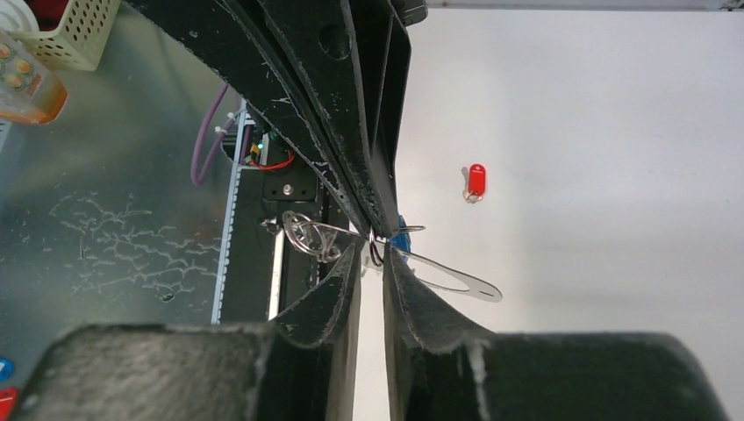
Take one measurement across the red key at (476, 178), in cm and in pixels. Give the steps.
Actual span ≈ 4.6 cm
Edges: (476, 164), (476, 196)
Span in pixels = 196 - 164 = 32 px
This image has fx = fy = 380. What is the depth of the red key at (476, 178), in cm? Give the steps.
Distance = focal length · actual span / span in pixels = 380 · 4.6 / 32 = 54.6 cm
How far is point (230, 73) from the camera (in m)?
0.100
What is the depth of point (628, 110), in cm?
56.5
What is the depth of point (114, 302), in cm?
46.3
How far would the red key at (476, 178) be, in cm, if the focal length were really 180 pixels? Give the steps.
Distance = focal length · actual span / span in pixels = 180 · 4.6 / 32 = 25.9 cm
